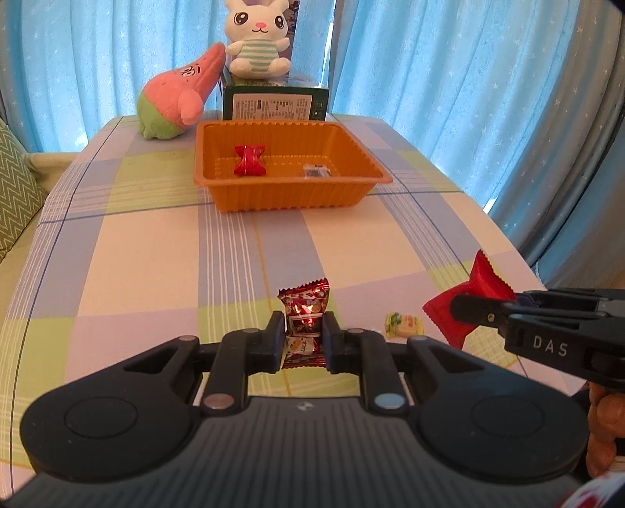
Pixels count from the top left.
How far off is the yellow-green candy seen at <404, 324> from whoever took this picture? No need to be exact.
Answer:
It's 29 cm away.
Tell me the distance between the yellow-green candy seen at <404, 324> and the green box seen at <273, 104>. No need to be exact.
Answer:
Best guess: 44 cm.
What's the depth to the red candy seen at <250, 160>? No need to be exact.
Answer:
Estimated at 45 cm.
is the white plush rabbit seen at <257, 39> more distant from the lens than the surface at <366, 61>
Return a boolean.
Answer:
False
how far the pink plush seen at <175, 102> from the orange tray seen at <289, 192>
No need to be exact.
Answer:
About 32 cm.
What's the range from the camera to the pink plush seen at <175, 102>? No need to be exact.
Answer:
48 cm or so.
